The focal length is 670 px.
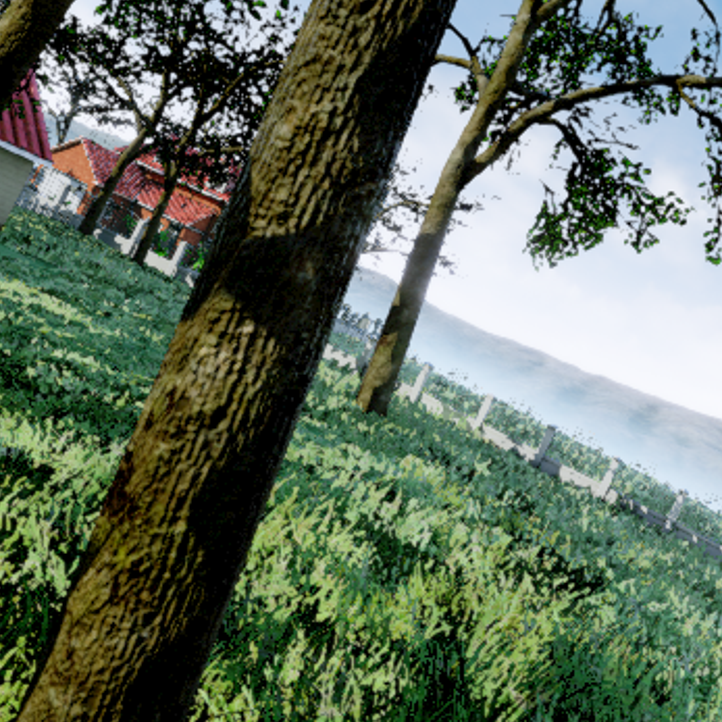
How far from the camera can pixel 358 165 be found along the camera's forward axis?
3.70m

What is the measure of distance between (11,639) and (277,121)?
4.33 metres

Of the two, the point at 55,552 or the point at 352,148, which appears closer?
the point at 352,148

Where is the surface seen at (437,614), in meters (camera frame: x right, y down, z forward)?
(1.06, 3.28, 8.87)

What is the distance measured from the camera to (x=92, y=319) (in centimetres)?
1947

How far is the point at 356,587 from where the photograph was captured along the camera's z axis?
9142mm

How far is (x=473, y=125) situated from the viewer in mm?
22627

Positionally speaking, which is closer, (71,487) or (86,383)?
(71,487)

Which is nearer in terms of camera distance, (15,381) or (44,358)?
(15,381)

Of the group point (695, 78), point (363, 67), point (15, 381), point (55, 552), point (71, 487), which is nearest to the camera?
point (363, 67)

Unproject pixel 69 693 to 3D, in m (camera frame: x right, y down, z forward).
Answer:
(-1.63, 1.89, 4.23)

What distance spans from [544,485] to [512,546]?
11.4m

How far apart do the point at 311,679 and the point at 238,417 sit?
11.8 feet

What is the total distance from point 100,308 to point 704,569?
21190mm

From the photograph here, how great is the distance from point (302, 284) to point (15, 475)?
5.98 metres

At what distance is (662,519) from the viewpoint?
26839 mm

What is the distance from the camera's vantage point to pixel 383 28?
353 centimetres

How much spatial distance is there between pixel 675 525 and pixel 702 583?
30.1 ft

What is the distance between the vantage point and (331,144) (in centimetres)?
366

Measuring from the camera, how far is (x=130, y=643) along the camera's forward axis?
4.12 m

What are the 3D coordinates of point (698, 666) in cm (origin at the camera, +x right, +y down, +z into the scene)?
(669, 600, 1279)

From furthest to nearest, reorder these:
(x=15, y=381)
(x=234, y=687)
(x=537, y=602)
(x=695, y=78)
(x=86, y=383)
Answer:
1. (x=695, y=78)
2. (x=86, y=383)
3. (x=15, y=381)
4. (x=537, y=602)
5. (x=234, y=687)

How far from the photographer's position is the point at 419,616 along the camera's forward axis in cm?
911
